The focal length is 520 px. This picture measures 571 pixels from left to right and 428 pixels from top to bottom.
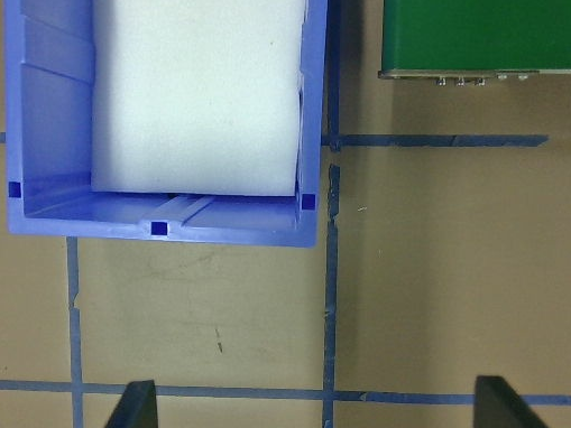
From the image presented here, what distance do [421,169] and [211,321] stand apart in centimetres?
23.3

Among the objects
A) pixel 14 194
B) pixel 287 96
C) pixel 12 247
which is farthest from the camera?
pixel 12 247

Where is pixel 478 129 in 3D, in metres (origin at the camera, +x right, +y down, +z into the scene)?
(0.164, -0.072, 0.444)

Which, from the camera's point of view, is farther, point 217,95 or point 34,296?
point 34,296

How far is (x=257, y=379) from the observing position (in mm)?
486

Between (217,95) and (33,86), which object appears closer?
(33,86)

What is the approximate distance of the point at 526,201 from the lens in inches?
17.79

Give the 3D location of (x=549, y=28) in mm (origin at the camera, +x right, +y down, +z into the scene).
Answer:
(182, -128, 360)

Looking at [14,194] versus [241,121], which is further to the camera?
[241,121]

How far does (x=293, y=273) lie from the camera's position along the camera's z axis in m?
0.469

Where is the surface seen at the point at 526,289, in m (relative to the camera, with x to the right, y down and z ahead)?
(0.212, 0.067, 0.464)

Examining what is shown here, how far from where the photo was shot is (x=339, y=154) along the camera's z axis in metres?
0.452

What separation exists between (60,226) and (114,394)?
0.748 ft

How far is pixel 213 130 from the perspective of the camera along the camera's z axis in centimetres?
42.4

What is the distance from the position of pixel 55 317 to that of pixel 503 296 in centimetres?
41.0

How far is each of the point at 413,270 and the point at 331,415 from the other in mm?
156

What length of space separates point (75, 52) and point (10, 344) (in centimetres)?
28.7

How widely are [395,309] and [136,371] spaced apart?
9.78 inches

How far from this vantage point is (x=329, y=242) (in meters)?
0.464

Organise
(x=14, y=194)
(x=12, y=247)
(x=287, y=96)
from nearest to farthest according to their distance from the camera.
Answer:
(x=14, y=194)
(x=287, y=96)
(x=12, y=247)

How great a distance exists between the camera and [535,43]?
0.361m

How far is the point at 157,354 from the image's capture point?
48.6 cm

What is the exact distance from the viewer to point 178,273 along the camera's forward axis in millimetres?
474
